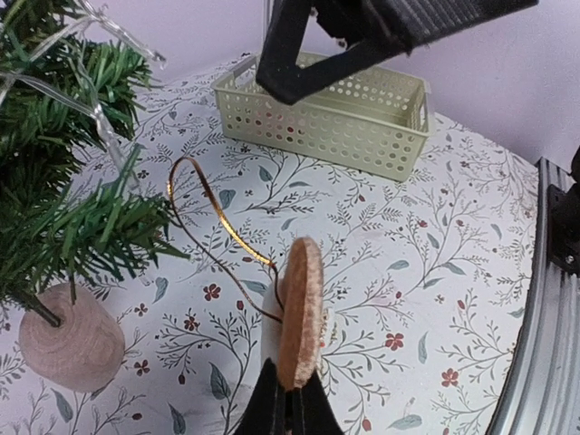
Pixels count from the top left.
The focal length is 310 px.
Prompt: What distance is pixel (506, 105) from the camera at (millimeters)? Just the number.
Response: 495

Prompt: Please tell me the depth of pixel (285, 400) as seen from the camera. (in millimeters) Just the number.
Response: 69

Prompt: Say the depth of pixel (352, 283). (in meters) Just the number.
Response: 0.284

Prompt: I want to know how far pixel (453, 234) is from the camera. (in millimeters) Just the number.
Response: 333

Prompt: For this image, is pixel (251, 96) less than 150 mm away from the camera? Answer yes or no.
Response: no

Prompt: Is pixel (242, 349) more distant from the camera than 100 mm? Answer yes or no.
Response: yes

